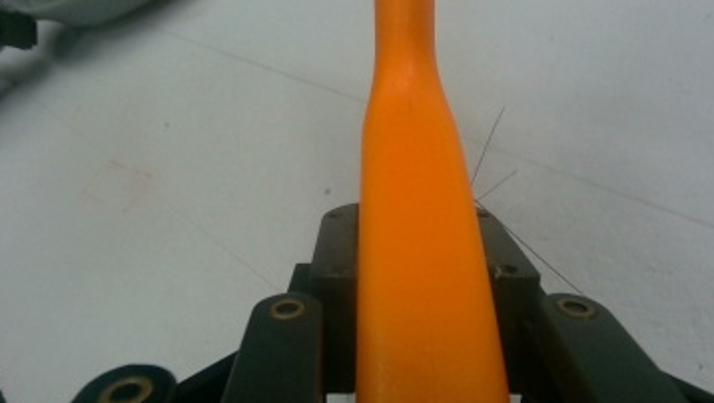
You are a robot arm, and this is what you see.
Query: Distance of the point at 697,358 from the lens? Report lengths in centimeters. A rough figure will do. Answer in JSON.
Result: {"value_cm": 11}
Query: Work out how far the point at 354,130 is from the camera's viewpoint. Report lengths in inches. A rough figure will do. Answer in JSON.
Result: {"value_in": 8}
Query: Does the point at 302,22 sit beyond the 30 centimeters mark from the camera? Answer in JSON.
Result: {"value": false}
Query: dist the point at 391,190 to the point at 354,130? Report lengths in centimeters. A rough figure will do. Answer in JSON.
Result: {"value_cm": 12}
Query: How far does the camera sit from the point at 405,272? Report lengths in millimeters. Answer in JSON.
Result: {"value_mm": 75}
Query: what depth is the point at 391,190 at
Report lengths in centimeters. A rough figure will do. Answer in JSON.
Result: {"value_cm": 9}
